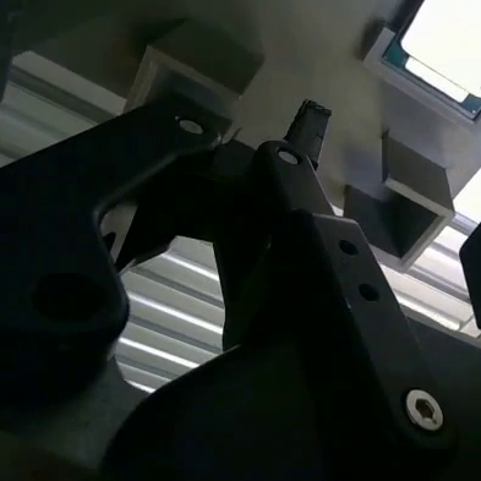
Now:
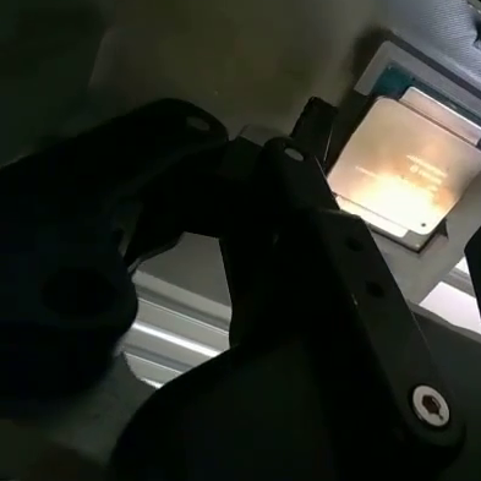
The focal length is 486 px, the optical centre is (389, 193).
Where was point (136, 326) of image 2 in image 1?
hidden
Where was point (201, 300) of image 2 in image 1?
hidden
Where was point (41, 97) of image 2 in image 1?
out of view
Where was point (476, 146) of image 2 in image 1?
out of view
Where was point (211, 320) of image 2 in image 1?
hidden
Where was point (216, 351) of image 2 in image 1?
hidden
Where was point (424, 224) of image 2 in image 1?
out of view
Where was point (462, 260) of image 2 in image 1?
out of view
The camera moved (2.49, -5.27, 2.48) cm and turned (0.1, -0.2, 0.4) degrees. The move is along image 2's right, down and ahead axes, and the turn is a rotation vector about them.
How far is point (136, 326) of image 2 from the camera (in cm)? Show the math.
Same point in image 1: hidden, so can't triangulate
Estimated depth ≈ 21.7 cm
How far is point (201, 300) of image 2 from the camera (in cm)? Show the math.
Same point in image 1: hidden, so can't triangulate
Estimated depth ≈ 20.7 cm
